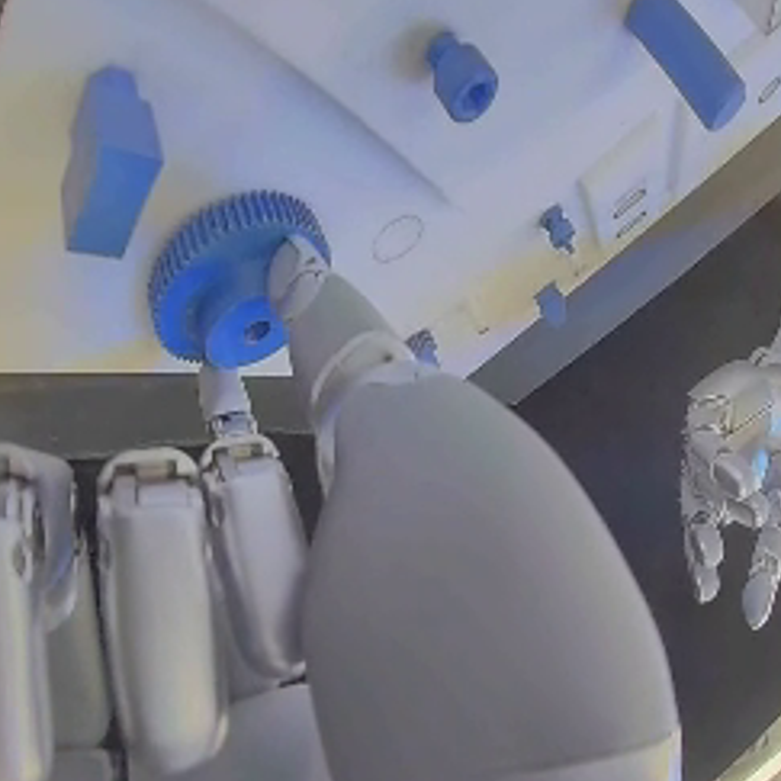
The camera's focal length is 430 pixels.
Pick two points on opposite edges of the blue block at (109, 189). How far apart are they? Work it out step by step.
True size ≈ 3.1 cm
Opposite edges: (98, 256), (129, 72)
Size in the image = sqrt((129 - 98)^2 + (256 - 72)^2) = 187 px
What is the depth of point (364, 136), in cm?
11.8
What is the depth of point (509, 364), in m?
0.462
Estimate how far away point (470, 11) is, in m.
0.080
